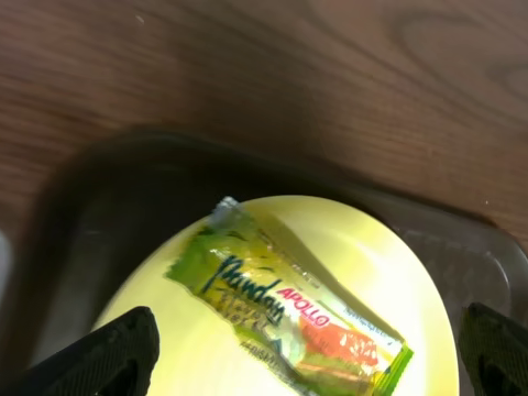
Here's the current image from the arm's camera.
[request] Relative to my fingertips, how far to the side is the plate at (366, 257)? (in centimeters) Answer in JSON. Use signs: + is left.
[reply] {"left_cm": -3.4}
[request] Find the distance between the plate and the camera. (in centimeters) Answer in JSON.
[reply] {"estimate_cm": 19.5}
